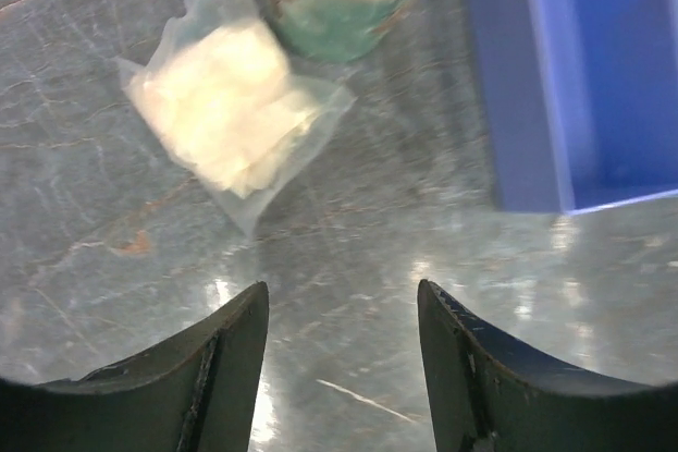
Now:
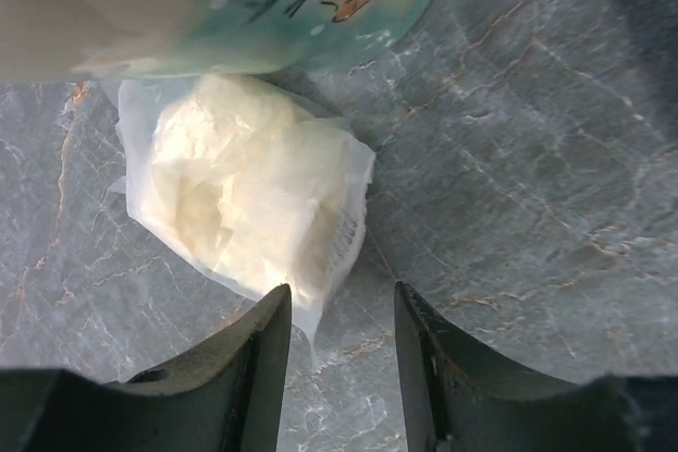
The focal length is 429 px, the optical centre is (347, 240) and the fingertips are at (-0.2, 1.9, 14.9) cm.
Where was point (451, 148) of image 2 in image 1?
[362, 123]
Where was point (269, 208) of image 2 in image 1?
[261, 116]
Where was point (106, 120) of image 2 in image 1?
[85, 11]
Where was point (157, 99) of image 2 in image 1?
[224, 17]
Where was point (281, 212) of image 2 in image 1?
[269, 121]
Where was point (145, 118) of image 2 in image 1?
[205, 24]
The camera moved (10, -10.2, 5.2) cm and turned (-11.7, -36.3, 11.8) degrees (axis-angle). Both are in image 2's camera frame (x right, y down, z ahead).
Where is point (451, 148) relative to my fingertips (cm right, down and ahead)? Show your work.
Match in image 1: (362, 123)
Lens distortion: small
Without the rotation = (362, 123) rotated by (11.7, 36.3, -11.8) degrees = (653, -63)
Disparity in y = -63 - 148 = -211 px
Pixels from centre = -63 - 240 = -303 px
Depth = (focal length · move down - pixels from centre · move ahead) / disparity = (429 · (-10.2) - (-303) · 5.2) / (-211) = (-4375.8 - (-1575.6)) / (-211) = -2800.2 / (-211) = 13.3 cm
Right of the camera = (x - centre x) · depth / focal length = (451 - 347) · 13.3 / 429 = 3.2 cm
Down from the camera = (y - centre y) · depth / focal length = (148 - 240) · 13.3 / 429 = -2.9 cm
From the fingertips = (right, down, depth) - fingertips = (3.2, -2.9, 13.3) - (-0.2, 1.9, 14.9) = (3.4, -4.8, -1.6) cm
Between the fingers? no
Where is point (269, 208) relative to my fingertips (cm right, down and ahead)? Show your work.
Match in image 1: (261, 116)
Lens distortion: small
Without the rotation = (261, 116) rotated by (11.7, 36.3, -11.8) degrees = (511, -7)
Disparity in x = 511 - 269 = 242 px
Pixels from centre = 511 - 347 = 164 px
Depth = (focal length · move right - pixels from centre · move ahead) / disparity = (429 · 10 - 164 · 5.2) / 242 = (4290 - 852.8) / 242 = 3437.2 / 242 = 14.2 cm
Right of the camera = (x - centre x) · depth / focal length = (269 - 347) · 14.2 / 429 = -2.6 cm
Down from the camera = (y - centre y) · depth / focal length = (208 - 240) · 14.2 / 429 = -1.1 cm
From the fingertips = (right, down, depth) - fingertips = (-2.6, -1.1, 14.2) - (-0.2, 1.9, 14.9) = (-2.4, -3.0, -0.7) cm
Between the fingers? no
